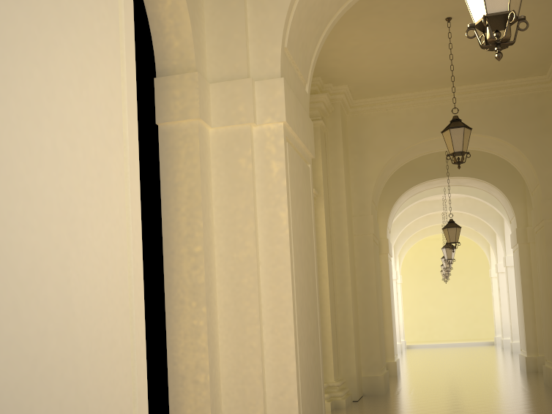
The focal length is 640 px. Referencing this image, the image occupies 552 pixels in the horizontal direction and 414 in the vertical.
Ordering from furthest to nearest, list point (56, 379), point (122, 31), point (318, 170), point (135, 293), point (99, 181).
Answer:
point (318, 170) → point (122, 31) → point (135, 293) → point (99, 181) → point (56, 379)

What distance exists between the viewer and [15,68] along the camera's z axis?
7.23 ft

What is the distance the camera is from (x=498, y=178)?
59.7 ft

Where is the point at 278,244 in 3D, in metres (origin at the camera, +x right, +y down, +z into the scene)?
(0.02, 0.36, 6.02)

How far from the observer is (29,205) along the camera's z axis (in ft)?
7.14

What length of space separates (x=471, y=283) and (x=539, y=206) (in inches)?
1043

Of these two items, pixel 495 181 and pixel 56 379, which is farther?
pixel 495 181

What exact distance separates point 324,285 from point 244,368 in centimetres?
693

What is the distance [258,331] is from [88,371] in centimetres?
351

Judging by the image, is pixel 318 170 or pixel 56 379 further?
pixel 318 170

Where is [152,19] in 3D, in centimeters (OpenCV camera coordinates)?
(-113, -170, 612)

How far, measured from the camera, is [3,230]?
2027mm

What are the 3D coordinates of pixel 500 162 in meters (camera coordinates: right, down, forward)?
(6.34, -1.23, 18.28)

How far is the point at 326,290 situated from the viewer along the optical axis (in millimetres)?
12585

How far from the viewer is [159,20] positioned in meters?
6.11

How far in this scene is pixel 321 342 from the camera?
23.3ft

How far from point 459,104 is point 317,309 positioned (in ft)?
28.7

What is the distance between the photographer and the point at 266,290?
5.98 meters

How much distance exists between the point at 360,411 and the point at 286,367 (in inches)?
243

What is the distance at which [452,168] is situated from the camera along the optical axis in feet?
60.9

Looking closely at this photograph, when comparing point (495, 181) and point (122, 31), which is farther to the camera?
point (495, 181)

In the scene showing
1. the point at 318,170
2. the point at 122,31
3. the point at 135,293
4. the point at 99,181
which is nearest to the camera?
the point at 99,181

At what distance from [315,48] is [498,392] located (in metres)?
8.99
